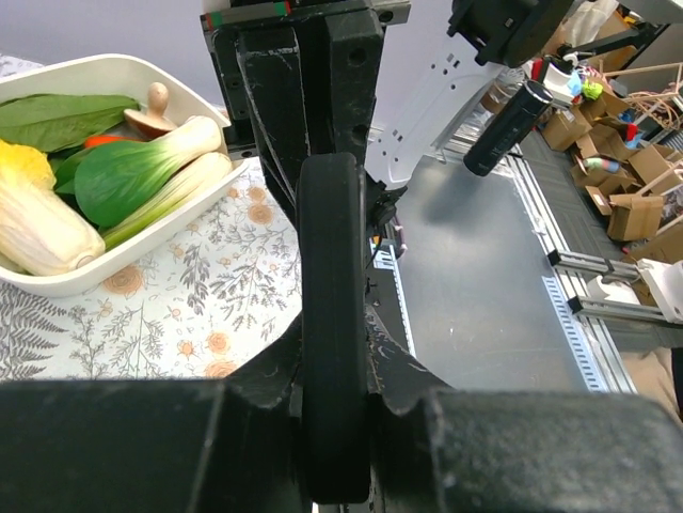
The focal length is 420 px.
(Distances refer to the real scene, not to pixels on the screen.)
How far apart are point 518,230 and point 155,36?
0.783m

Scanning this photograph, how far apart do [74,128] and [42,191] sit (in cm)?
15.4

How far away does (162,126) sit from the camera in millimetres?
603

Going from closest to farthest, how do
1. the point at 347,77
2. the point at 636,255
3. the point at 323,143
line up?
the point at 347,77 < the point at 323,143 < the point at 636,255

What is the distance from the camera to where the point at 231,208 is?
63.1cm

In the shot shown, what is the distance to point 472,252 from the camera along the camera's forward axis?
78.9cm

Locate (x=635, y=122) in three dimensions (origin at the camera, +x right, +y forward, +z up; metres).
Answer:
(2.318, 3.260, 1.092)

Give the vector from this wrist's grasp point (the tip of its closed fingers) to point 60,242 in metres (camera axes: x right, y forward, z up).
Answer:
(-0.277, 0.257, 0.037)

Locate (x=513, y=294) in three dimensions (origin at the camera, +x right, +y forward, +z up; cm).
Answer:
(31.6, 76.7, -6.3)

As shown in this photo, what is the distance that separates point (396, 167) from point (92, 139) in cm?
40.4

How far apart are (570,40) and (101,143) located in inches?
52.82

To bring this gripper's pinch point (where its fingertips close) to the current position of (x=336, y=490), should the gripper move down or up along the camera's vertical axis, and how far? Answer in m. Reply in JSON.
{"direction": "down", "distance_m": 0.022}

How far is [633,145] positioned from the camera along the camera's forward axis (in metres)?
3.091

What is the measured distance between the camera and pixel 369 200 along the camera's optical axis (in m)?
0.561

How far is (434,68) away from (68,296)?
1.606 ft

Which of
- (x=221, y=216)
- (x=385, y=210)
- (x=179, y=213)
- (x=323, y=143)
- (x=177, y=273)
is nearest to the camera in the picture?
(x=323, y=143)

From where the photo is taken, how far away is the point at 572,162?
3.114m

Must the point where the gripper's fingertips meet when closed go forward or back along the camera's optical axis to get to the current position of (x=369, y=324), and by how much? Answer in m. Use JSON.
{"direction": "back", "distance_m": 0.027}

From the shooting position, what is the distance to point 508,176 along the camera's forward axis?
99.8cm

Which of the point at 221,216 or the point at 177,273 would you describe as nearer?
the point at 177,273

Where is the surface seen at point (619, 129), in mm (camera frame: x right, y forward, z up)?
(2111, 3142, 995)

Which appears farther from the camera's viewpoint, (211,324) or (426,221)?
(426,221)

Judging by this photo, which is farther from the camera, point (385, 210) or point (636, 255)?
point (636, 255)

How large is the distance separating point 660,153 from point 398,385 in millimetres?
3821

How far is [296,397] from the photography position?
0.263 ft

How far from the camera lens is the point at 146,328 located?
0.486m

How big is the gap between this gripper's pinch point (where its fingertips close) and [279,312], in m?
0.427
